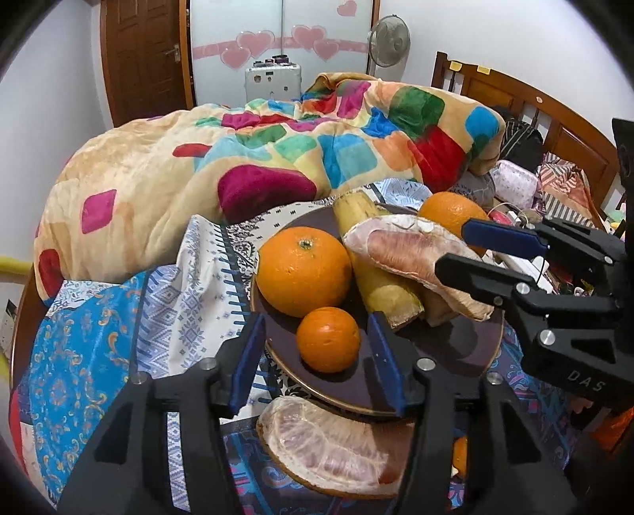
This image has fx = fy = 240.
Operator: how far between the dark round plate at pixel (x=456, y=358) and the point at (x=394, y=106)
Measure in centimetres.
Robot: approx. 64.7 centimetres
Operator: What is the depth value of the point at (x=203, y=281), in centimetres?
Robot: approx. 17.4 centimetres
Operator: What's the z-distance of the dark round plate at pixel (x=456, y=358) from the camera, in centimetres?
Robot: approx. 13.5 centimetres
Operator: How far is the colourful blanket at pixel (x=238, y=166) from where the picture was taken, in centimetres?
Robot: approx. 33.2 centimetres
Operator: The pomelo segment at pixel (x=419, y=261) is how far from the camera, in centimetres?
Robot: approx. 13.1 centimetres
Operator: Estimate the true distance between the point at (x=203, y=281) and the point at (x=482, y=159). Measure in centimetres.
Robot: approx. 72.7 centimetres
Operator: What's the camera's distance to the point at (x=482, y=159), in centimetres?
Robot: approx. 53.8 centimetres
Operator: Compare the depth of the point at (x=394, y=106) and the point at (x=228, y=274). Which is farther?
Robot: the point at (x=394, y=106)
